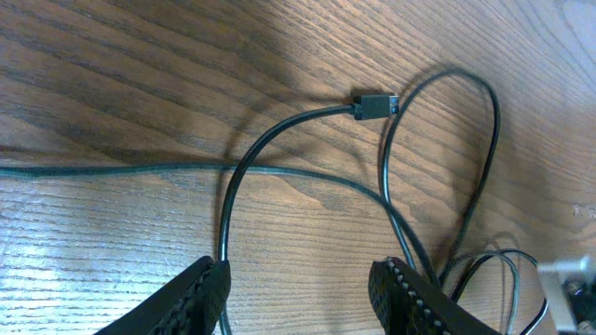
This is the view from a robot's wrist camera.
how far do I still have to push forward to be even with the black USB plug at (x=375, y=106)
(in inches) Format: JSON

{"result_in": 4.7}

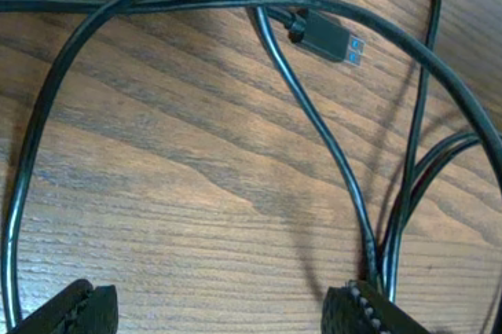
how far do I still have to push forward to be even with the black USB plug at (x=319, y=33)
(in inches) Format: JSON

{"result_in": 4.5}

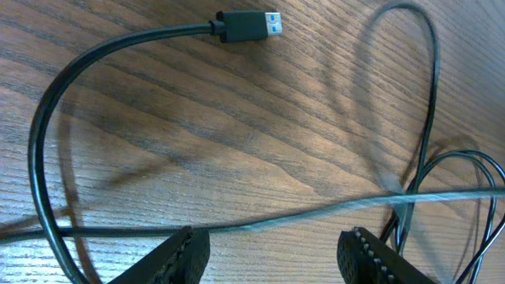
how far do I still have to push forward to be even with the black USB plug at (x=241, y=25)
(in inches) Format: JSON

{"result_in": 3.4}

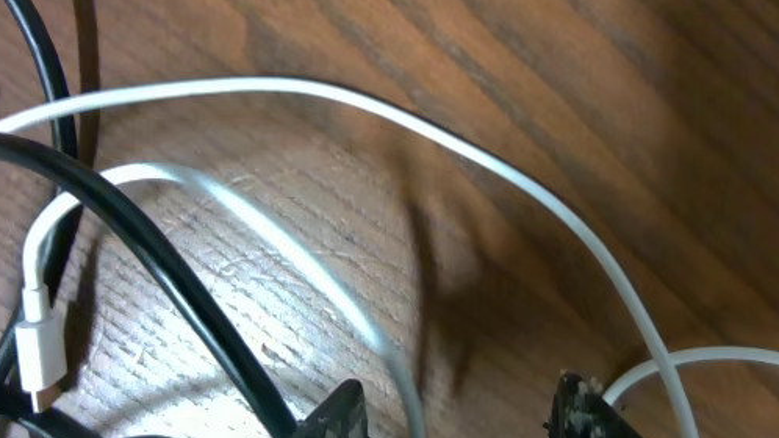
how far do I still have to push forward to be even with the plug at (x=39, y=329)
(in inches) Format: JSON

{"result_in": 1.1}

